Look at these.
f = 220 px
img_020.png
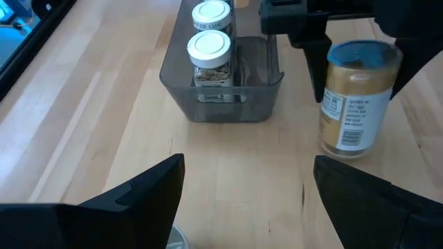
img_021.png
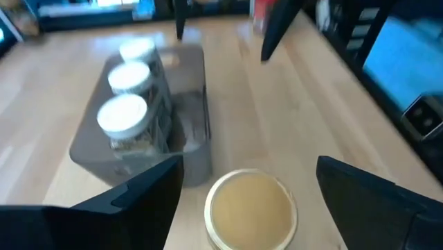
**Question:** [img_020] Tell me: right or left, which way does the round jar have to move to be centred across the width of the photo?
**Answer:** left

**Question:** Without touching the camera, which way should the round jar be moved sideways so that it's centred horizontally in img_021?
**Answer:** right

